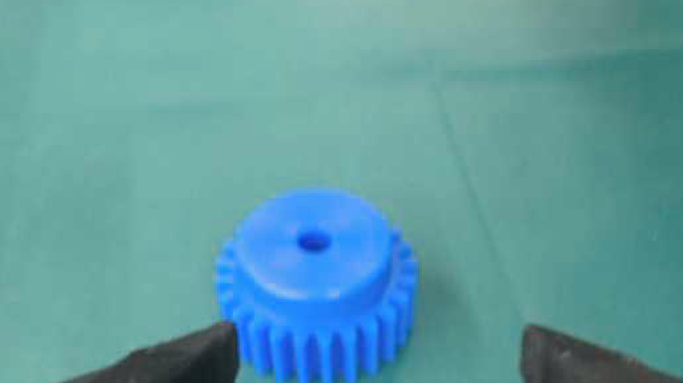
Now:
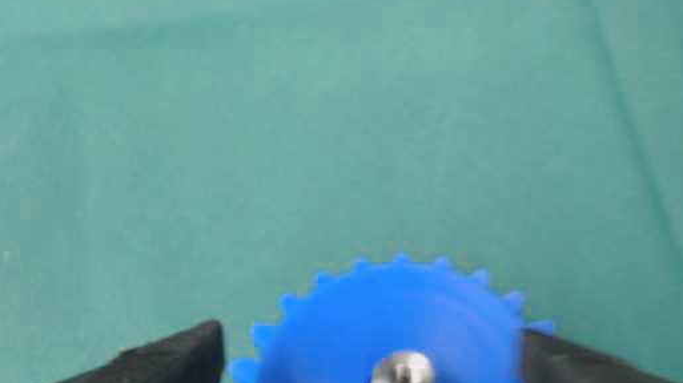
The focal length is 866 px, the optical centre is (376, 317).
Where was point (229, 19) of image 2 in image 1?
[227, 100]
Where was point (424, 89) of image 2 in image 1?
[341, 137]
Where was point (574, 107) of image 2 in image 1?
[429, 148]
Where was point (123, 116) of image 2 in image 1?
[160, 145]
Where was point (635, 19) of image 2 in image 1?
[468, 107]
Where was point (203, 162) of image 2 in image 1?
[207, 169]
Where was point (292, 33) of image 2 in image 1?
[264, 108]
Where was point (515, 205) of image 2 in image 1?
[392, 194]
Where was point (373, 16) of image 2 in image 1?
[314, 101]
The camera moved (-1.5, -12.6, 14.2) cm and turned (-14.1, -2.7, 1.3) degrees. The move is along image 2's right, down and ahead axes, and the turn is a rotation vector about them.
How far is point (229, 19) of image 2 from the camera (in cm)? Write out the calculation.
Match in image 1: (227, 100)
Lens distortion: small
With the camera's turn undone = (227, 100) rotated by (14.1, 2.7, -1.3) degrees = (248, -141)
Parallax in y = -141 − 19 = -160 px
Pixels from centre = -141 − 317 = -458 px
Depth = (focal length × move down − pixels from centre × move ahead) / parallax = (866 × (-12.6) − (-458) × 14.2) / (-160) = (-10911.6 − (-6503.6)) / (-160) = -4408 / (-160) = 27.6 cm
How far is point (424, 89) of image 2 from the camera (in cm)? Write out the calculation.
Match in image 1: (341, 137)
Lens distortion: small
With the camera's turn undone = (341, 137) rotated by (14.1, 2.7, -1.3) degrees = (374, -102)
Parallax in y = -102 − 89 = -191 px
Pixels from centre = -102 − 317 = -419 px
Depth = (focal length × move down − pixels from centre × move ahead) / parallax = (866 × (-12.6) − (-419) × 14.2) / (-191) = (-10911.6 − (-5949.8)) / (-191) = -4961.8 / (-191) = 26.0 cm
